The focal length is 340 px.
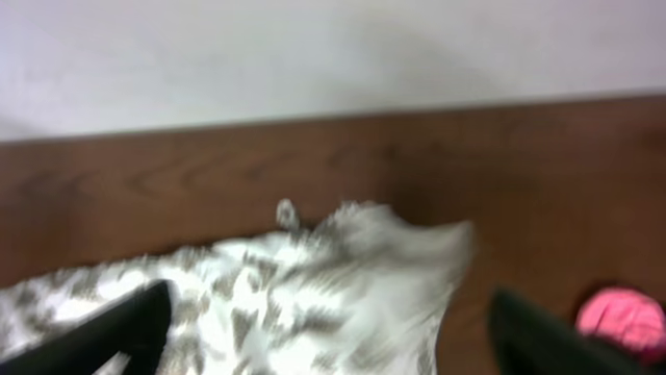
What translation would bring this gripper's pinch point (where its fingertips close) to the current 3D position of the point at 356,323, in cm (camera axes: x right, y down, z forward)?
(3.4, 13.9, 33.2)

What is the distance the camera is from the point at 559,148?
510 mm

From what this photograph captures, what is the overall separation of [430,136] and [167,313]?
0.506 meters

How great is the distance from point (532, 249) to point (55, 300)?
67.1 centimetres

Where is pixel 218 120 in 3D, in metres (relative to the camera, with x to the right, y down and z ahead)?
(-0.189, -0.111, 0.568)

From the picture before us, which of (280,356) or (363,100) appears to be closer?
(280,356)

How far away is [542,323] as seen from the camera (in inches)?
2.78

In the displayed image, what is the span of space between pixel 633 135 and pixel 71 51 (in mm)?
802

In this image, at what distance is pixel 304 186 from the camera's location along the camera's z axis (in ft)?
1.725

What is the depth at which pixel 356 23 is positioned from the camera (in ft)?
1.329

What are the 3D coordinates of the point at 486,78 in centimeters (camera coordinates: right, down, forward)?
(23.0, -15.8, 49.4)

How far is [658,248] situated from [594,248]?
0.076 metres

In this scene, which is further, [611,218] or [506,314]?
[611,218]

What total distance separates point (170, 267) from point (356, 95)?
0.376 m

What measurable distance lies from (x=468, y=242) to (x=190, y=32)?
45.2cm

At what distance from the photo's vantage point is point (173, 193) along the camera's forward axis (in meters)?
0.545

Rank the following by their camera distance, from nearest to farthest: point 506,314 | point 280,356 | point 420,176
1. point 506,314
2. point 280,356
3. point 420,176

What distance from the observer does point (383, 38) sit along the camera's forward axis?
42.6cm

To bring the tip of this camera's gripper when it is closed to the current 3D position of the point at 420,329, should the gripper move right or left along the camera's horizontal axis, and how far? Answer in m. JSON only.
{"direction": "right", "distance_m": 0.114}

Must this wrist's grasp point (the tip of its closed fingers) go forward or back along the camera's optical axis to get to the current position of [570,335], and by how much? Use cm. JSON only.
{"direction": "back", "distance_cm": 3.0}

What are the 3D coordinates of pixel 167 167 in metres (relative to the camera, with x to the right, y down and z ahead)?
(-0.275, -0.032, 0.568)

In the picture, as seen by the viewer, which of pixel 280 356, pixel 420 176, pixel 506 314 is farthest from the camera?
pixel 420 176

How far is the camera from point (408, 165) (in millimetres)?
523

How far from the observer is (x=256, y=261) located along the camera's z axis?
0.480m

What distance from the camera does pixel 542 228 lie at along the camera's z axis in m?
0.461

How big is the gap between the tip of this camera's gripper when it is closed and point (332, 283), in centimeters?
37.1
